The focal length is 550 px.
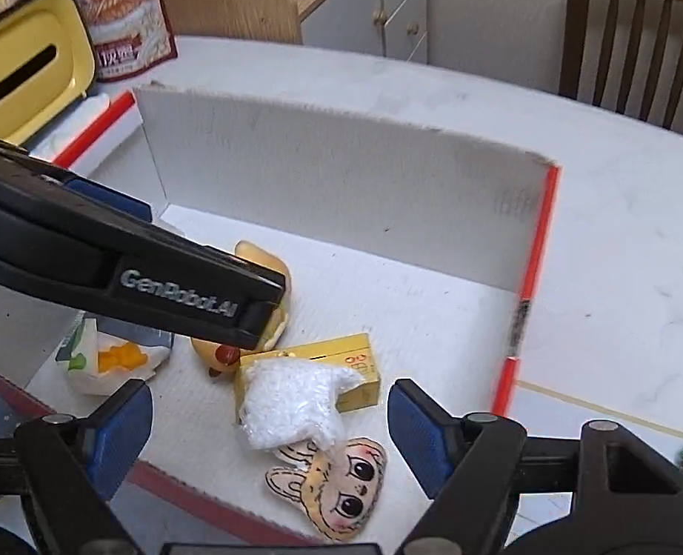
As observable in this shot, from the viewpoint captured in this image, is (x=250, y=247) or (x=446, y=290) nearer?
(x=250, y=247)

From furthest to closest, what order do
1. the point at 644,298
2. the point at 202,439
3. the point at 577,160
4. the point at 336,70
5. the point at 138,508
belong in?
the point at 336,70 → the point at 577,160 → the point at 644,298 → the point at 202,439 → the point at 138,508

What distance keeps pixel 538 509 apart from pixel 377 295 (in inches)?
6.55

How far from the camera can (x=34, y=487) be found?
65mm

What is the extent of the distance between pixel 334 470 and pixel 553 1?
1067mm

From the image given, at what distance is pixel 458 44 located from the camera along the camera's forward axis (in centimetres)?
114.0

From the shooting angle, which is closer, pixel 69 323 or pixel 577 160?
pixel 69 323

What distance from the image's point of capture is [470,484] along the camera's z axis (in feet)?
0.25

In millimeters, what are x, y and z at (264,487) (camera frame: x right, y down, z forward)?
(-39, 111, 276)

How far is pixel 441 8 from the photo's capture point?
1.09 m

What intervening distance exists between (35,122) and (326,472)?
0.44m

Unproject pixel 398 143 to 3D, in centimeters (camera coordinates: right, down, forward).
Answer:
(3.3, -7.4, 30.1)

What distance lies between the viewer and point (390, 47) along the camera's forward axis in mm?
903

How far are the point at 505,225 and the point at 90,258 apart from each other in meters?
0.25

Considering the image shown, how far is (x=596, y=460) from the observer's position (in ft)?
0.26

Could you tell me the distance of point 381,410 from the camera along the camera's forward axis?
302 mm

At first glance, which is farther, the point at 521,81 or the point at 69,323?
the point at 521,81

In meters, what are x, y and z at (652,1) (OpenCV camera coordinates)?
(0.590, -0.490, 0.807)

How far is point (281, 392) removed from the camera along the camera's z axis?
0.841 ft

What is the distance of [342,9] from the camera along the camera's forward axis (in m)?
0.68

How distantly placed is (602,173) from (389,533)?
328 mm

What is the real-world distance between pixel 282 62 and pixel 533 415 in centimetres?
43.4

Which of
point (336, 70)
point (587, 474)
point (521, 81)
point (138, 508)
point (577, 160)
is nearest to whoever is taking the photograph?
point (587, 474)
